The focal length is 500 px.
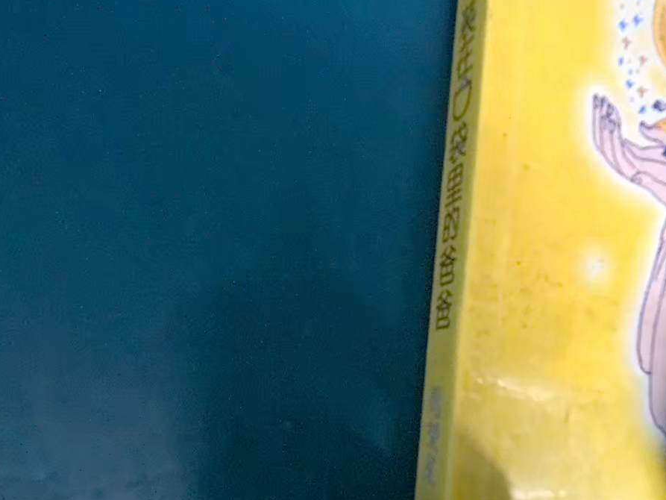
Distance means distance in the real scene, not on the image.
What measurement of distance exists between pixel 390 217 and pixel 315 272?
0.056 feet

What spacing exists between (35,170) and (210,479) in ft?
0.18

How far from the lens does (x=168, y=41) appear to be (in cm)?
9.4

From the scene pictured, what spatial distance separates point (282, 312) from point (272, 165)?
25 mm

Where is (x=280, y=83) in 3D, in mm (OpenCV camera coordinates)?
(-9, -28, 95)

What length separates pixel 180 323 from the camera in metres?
0.10

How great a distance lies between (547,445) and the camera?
8.4cm

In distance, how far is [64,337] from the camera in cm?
9.7

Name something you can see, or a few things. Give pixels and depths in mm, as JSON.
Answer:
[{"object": "yellow book", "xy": [571, 219], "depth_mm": 85}]

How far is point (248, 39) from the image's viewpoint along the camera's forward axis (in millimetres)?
95

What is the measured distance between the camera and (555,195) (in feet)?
0.28

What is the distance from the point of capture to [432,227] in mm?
100

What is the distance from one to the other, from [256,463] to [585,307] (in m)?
0.07

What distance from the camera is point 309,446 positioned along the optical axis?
0.10m

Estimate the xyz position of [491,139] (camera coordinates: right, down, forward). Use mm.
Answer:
(27, -18, 82)
